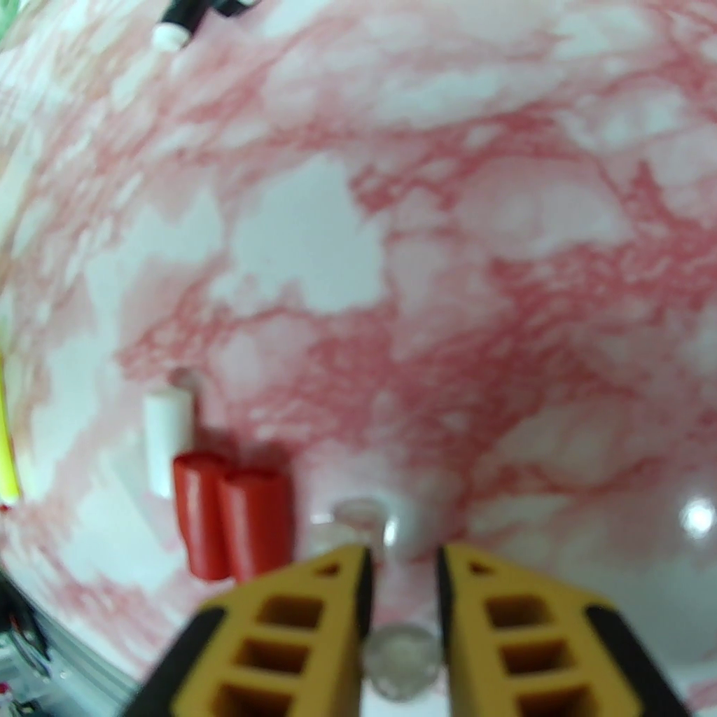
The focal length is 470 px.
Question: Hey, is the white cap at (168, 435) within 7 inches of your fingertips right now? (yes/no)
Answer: Yes.

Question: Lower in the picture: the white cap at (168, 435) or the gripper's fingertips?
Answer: The gripper's fingertips.

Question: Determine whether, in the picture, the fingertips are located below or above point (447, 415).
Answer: Below.

